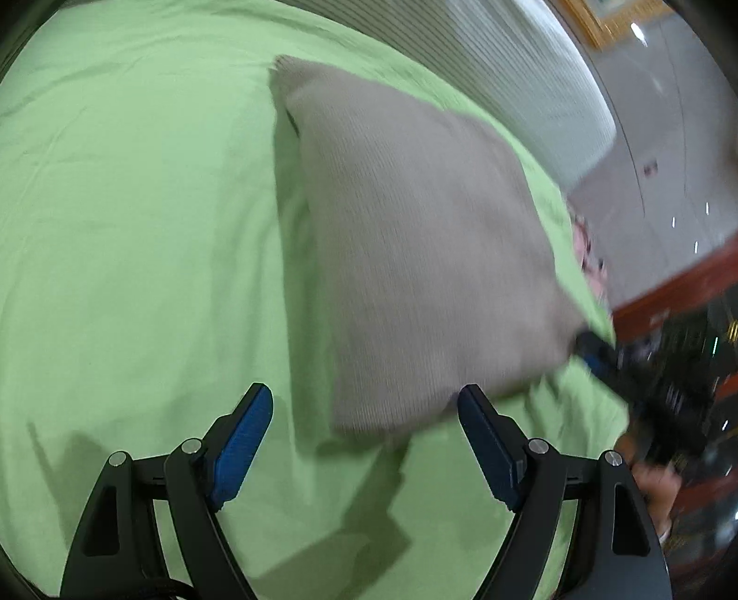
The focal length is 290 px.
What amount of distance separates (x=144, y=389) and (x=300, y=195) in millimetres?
136

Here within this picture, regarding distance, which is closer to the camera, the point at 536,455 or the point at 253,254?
the point at 536,455

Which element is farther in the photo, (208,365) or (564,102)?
(564,102)

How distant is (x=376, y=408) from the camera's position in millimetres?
110

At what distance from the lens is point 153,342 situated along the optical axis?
10.1cm

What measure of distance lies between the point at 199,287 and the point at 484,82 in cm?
56.7

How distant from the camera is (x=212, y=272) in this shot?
0.402 feet

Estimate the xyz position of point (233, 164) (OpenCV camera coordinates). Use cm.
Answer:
(-8.3, -8.4, 14.7)

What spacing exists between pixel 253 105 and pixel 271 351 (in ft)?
0.635

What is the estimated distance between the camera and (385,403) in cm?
11.0

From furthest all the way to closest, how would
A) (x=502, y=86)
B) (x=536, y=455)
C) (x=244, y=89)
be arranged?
(x=502, y=86), (x=244, y=89), (x=536, y=455)

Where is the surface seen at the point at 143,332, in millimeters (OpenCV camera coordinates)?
(-102, 14, 100)

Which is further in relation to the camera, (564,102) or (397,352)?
(564,102)

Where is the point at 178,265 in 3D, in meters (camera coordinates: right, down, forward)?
(-0.092, -0.017, 0.116)

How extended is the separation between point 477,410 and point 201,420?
11.1 centimetres

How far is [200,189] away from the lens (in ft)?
0.440

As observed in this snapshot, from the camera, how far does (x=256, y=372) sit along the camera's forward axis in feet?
0.386

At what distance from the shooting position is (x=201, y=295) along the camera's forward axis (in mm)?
117

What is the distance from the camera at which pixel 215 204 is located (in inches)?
5.31

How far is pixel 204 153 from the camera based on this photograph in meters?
0.142

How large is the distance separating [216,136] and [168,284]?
0.111 metres

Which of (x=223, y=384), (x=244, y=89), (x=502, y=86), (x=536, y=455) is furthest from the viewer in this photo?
(x=502, y=86)

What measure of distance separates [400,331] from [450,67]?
0.495m
